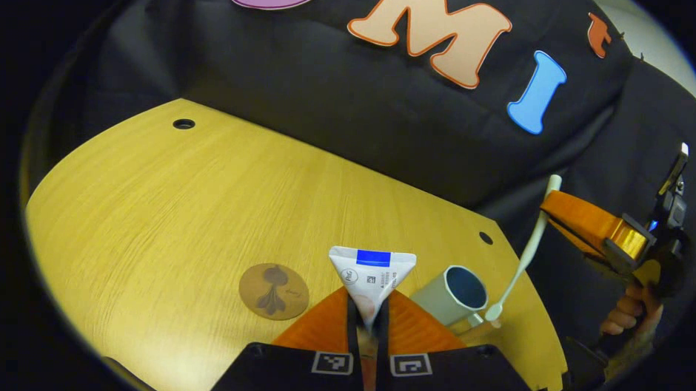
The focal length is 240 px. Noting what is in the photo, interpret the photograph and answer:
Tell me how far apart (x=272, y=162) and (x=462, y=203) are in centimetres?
59.7

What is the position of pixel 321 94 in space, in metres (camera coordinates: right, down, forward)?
(-0.066, -0.264, 0.504)

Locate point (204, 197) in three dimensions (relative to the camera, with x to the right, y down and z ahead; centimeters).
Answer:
(-22.4, 0.4, 32.2)

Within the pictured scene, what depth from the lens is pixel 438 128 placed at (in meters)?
0.56

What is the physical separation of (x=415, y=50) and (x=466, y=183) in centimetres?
46.3

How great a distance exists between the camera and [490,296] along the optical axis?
15.67 inches

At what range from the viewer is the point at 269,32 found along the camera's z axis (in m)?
0.39

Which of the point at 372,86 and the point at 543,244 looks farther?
the point at 543,244

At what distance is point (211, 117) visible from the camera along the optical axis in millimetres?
502

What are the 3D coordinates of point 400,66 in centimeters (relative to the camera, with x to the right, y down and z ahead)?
(11.2, -33.4, 45.6)

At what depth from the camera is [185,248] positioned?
243 mm

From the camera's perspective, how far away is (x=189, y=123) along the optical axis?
0.44 meters

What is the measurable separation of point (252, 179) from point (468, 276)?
390mm

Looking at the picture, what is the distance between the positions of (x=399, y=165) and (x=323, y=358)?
1.981 ft

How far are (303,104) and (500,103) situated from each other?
513mm

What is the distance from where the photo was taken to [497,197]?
696 mm

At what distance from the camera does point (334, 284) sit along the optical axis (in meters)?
0.31

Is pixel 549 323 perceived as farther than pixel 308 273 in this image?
Yes

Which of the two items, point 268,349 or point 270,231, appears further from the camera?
point 270,231

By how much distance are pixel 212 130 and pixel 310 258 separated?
400mm

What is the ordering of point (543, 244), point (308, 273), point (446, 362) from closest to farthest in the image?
point (446, 362), point (308, 273), point (543, 244)

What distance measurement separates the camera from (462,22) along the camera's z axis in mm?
364

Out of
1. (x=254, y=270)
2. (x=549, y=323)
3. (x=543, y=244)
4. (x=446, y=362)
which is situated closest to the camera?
(x=446, y=362)
